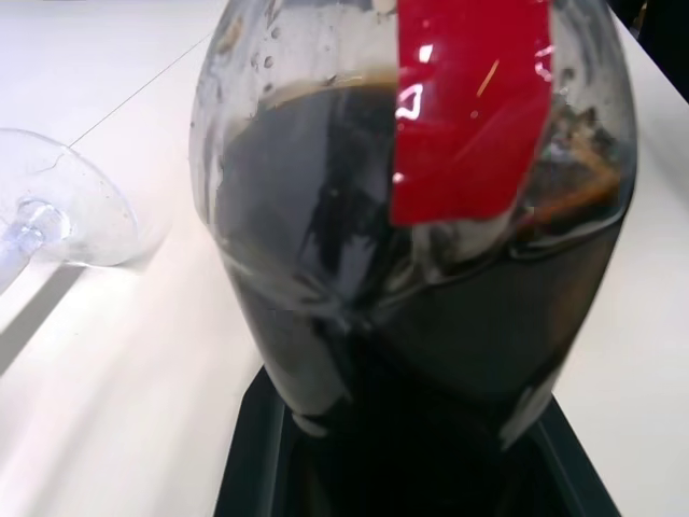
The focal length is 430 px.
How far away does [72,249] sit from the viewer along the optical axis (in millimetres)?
209

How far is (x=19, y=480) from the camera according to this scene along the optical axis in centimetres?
13.4

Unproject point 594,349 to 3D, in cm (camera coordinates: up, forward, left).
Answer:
(-3.4, 15.9, -9.5)

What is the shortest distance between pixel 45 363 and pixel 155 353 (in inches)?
1.76

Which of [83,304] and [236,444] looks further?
[83,304]

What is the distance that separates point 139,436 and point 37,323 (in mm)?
82

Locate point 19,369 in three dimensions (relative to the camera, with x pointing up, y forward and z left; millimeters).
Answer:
(-43, 165, 128)

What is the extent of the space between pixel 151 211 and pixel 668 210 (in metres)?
0.269

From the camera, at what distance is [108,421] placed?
14.7cm

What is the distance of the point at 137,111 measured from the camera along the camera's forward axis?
333 mm

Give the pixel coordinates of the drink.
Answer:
[409, 324]

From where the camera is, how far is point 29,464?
0.138 metres

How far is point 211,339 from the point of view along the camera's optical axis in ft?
0.555

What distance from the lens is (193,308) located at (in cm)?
18.2

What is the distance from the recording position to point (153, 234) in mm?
218

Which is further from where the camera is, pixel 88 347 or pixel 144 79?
pixel 144 79

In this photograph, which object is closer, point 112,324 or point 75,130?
point 112,324

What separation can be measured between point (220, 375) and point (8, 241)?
0.467 ft
